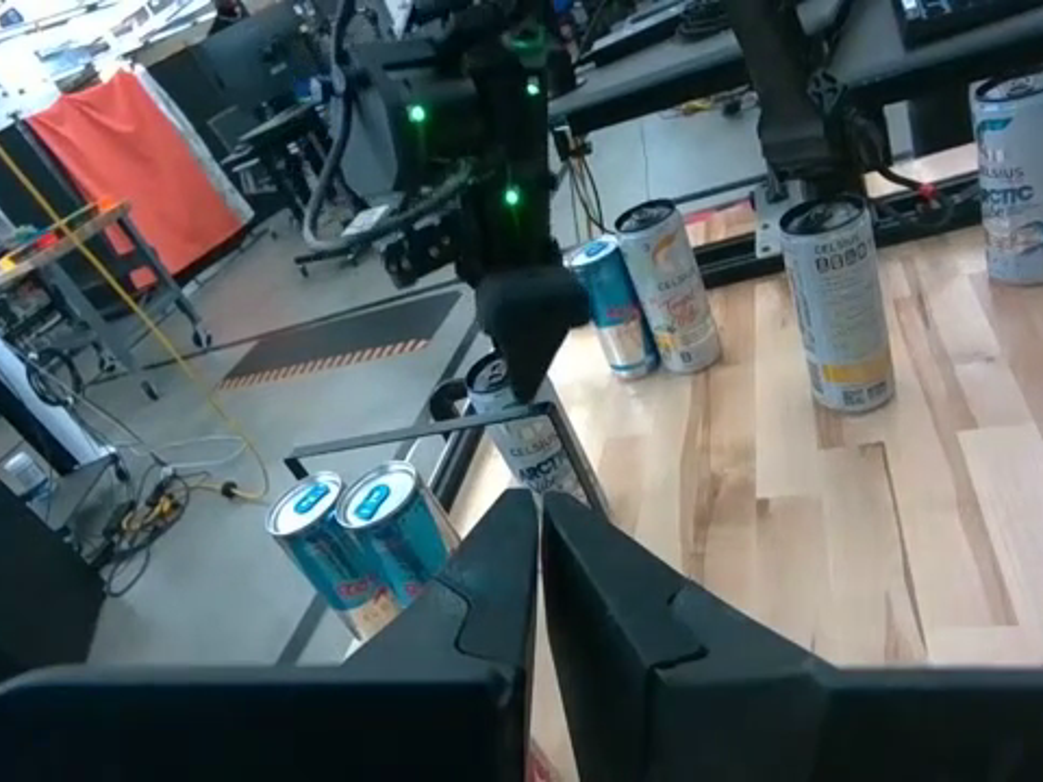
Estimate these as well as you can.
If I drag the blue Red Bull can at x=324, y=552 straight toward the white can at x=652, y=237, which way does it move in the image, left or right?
right
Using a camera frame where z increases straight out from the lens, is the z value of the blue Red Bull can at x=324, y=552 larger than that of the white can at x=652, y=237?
no
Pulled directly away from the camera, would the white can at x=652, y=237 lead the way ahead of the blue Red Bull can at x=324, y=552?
yes
